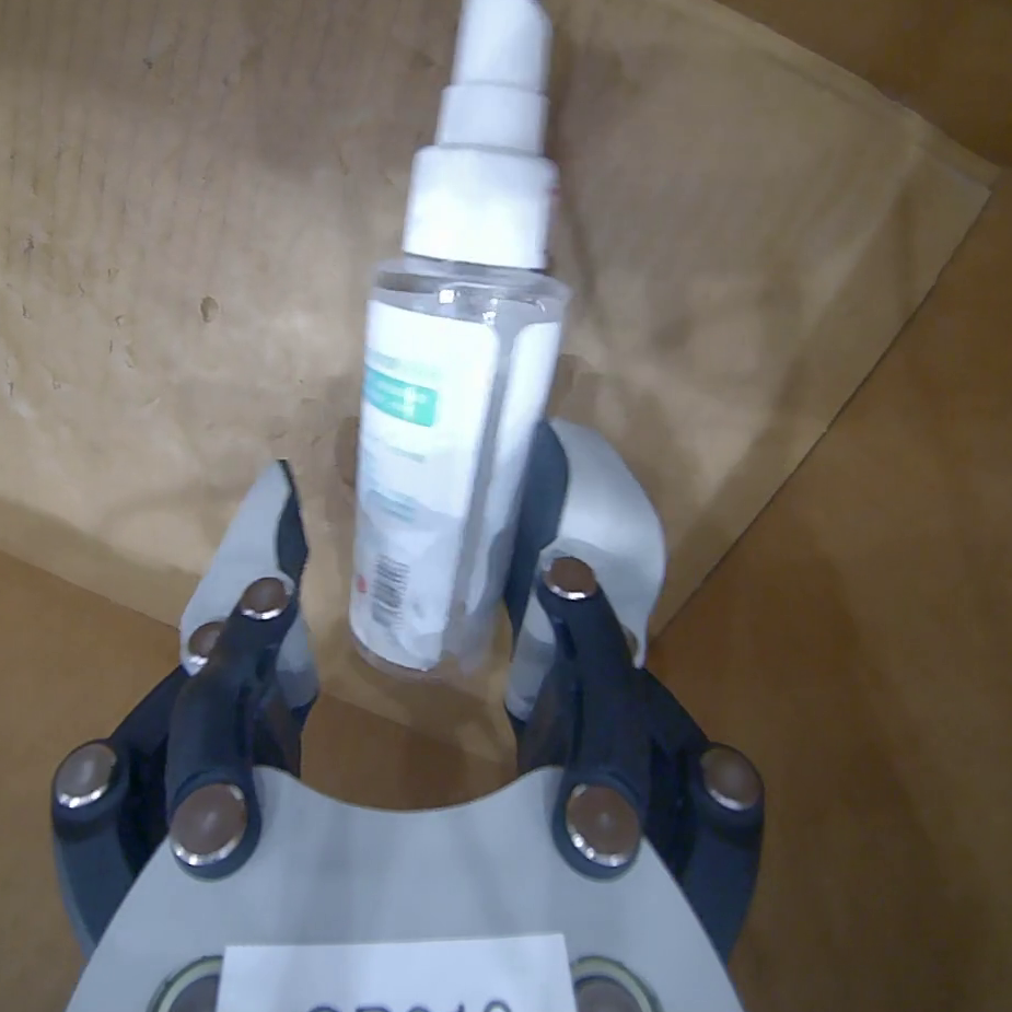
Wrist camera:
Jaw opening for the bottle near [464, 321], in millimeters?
approx. 34 mm
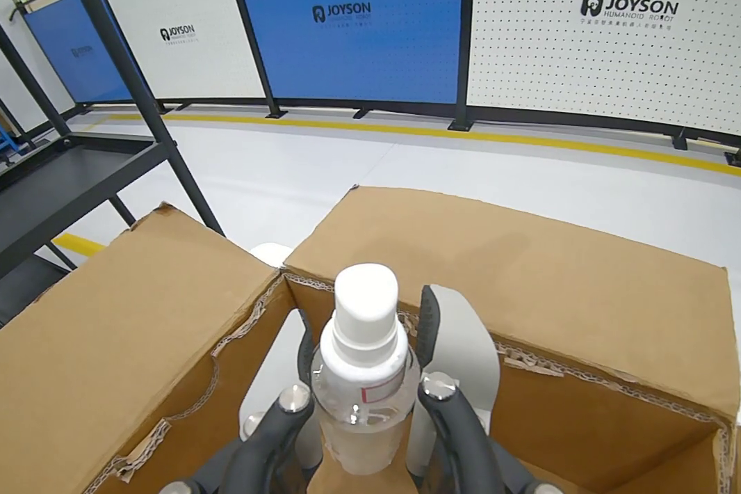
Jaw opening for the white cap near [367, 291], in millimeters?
approx. 16 mm
